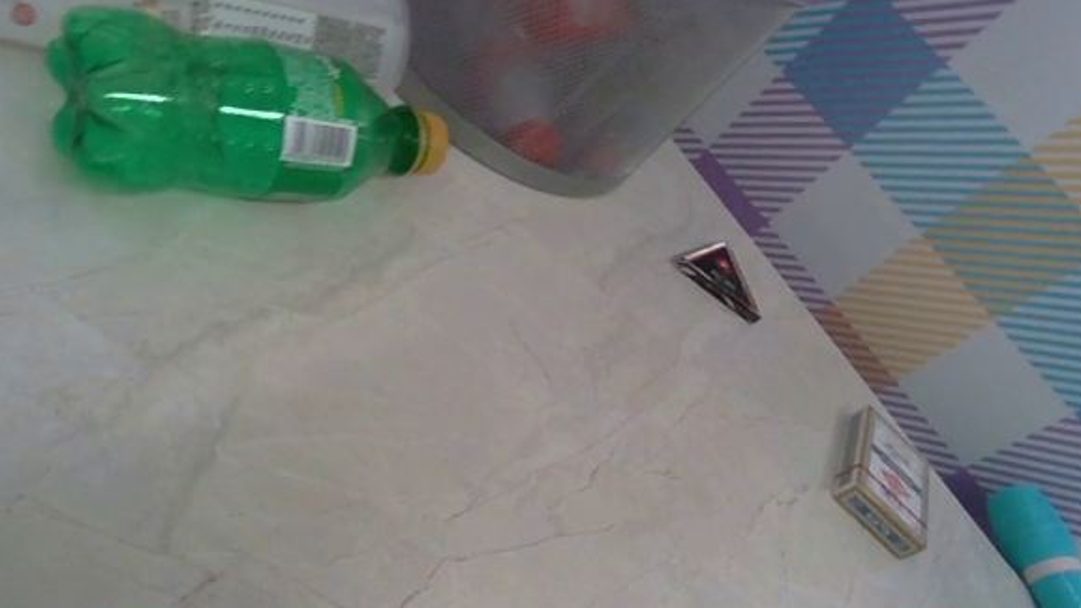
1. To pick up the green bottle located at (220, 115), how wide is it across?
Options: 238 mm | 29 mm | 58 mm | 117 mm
58 mm
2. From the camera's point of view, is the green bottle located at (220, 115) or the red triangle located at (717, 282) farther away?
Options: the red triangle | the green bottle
the red triangle
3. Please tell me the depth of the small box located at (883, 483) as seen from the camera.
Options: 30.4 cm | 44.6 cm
44.6 cm
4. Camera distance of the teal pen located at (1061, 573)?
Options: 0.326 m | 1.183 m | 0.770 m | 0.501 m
0.501 m
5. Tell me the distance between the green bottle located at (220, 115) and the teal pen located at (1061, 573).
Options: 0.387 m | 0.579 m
0.579 m
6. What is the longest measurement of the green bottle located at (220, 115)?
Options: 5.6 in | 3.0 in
5.6 in
